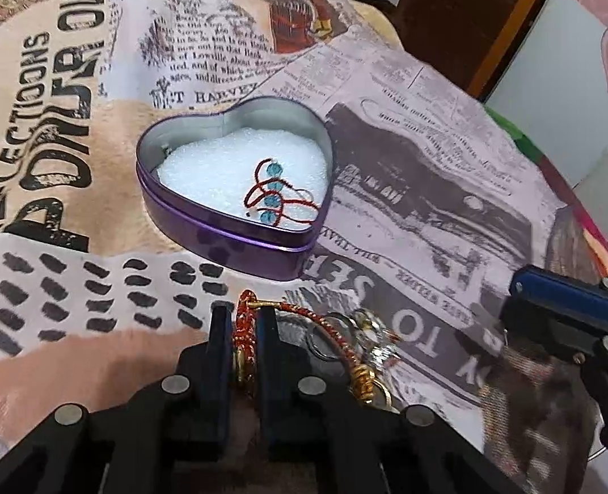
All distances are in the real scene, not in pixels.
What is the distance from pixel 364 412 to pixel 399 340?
8.4 cm

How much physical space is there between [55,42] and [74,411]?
0.268 metres

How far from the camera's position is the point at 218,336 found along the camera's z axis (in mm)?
98

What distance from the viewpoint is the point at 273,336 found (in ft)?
0.335

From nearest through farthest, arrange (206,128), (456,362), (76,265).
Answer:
(76,265)
(456,362)
(206,128)

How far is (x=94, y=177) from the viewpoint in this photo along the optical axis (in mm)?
150

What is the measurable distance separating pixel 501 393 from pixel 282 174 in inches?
6.02

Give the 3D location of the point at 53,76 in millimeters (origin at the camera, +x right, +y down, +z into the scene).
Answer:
(-174, -123, 178)

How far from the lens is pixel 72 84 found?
0.167 meters

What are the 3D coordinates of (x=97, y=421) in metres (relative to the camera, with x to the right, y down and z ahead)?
(-0.044, 0.041, 0.061)

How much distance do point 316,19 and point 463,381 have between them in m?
0.377

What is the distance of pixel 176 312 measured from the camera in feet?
0.408

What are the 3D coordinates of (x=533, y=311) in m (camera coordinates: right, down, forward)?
(0.089, 0.025, 0.111)

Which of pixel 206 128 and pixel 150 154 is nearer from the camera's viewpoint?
pixel 150 154

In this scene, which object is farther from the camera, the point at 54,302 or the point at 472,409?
the point at 472,409

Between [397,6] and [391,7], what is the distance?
5.7 cm

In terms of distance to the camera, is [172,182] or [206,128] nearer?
[172,182]

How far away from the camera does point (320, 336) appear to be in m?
0.140

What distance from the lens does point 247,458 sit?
9.2 cm

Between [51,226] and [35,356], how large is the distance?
0.059 m

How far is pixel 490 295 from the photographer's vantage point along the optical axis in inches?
6.65

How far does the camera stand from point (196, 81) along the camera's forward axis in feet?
0.719

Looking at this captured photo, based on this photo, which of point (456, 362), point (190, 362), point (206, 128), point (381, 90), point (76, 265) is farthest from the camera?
point (381, 90)
